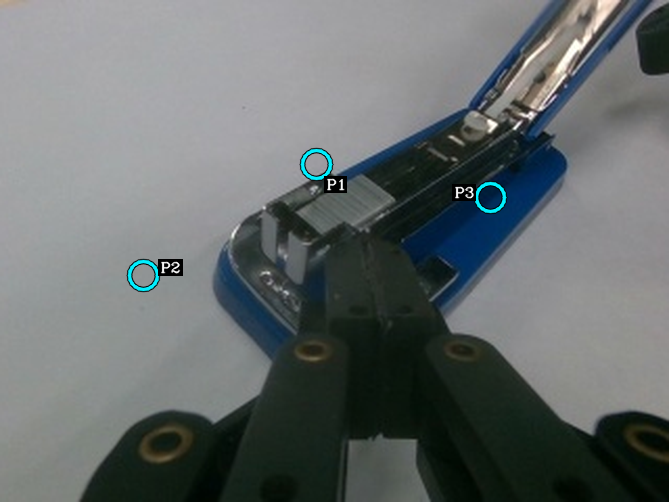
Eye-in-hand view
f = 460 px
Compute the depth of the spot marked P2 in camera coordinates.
13.3 cm
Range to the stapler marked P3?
15.3 cm
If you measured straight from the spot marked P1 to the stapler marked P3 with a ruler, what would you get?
6.4 cm
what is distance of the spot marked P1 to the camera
17.3 cm
